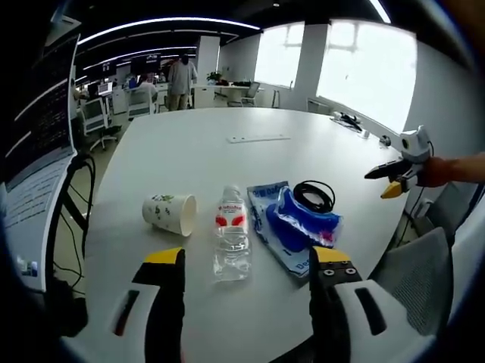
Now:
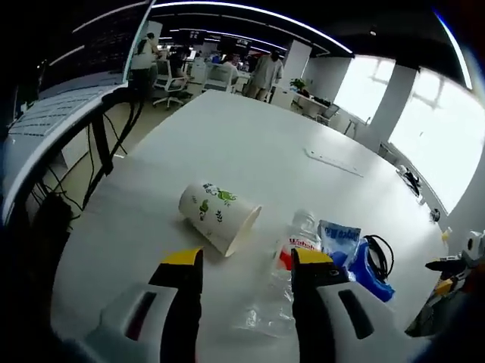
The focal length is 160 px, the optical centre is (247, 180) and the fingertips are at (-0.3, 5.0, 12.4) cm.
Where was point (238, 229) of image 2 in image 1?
[180, 213]
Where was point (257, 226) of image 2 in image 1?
[200, 210]
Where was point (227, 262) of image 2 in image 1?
[189, 241]
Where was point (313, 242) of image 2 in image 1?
[236, 203]
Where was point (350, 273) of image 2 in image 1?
[284, 215]
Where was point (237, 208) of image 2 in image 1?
[176, 201]
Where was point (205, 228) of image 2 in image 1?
[163, 223]
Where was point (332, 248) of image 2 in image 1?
[265, 204]
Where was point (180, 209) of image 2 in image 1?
[145, 220]
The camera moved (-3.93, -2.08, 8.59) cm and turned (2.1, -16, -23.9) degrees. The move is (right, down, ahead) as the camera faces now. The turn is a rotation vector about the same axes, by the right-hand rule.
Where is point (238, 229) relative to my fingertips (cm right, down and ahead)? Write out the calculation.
In image 1: (180, 213)
Lens distortion: small
Corrected for the turn = (180, 213) rotated by (-2.1, 16, 23.9) degrees = (219, 197)
Shift in y = 197 - 229 = -32 px
Pixels from centre = 197 - 180 = 17 px
Depth = (focal length · move down - pixels from centre · move ahead) / shift = (160 · (-2.08) - 17 · 8.59) / (-32) = (-332.8 - 146.03) / (-32) = -478.83 / (-32) = 15.0 cm
Right of the camera ≈ -0.9 cm
Down from the camera ≈ 4.8 cm
From the fingertips = (right, down, depth) - fingertips = (-0.9, 4.8, 15.0) - (-0.3, 5.0, 12.4) = (-0.6, -0.2, 2.6) cm
Is that point where the fingertips would close? no
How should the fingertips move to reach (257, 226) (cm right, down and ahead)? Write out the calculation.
In image 1: (200, 210)
Lens distortion: small
Corrected for the turn = (200, 210) rotated by (-2.1, 16, 23.9) degrees = (236, 203)
Shift in y = 203 - 226 = -23 px
Pixels from centre = 203 - 180 = 23 px
Depth = (focal length · move down - pixels from centre · move ahead) / shift = (160 · (-2.08) - 23 · 8.59) / (-23) = (-332.8 - 197.57) / (-23) = -530.37 / (-23) = 23.1 cm
Right of the camera ≈ 1.4 cm
Down from the camera ≈ 6.8 cm
From the fingertips = (right, down, depth) - fingertips = (1.4, 6.8, 23.1) - (-0.3, 5.0, 12.4) = (1.7, 1.8, 10.7) cm
Is that point where the fingertips would close? no
